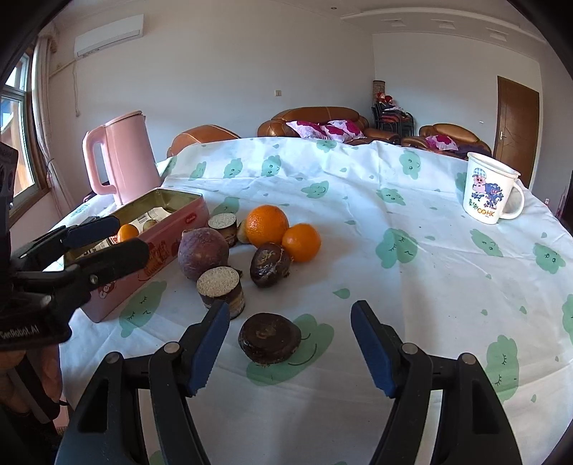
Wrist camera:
Q1. To find the pink kettle in the image after spotting the round brown speckled fruit at (269, 338), should I look left or right?
A1. Left.

Q2. To close the gap between the wrinkled dark fruit at (271, 260) and the pink kettle by moving only the wrinkled dark fruit at (271, 260), which way should the arm slide it in the image, right or left?
A2. Left.

Q3. After turning the picture upside down, would the wrinkled dark fruit at (271, 260) end up nearer the top edge than the pink kettle?
A3. Yes.

Q4. If the camera faces along -z, as in OpenGL, which would have the smaller z coordinate, the wrinkled dark fruit at (271, 260) or the pink kettle?
A4. The pink kettle.

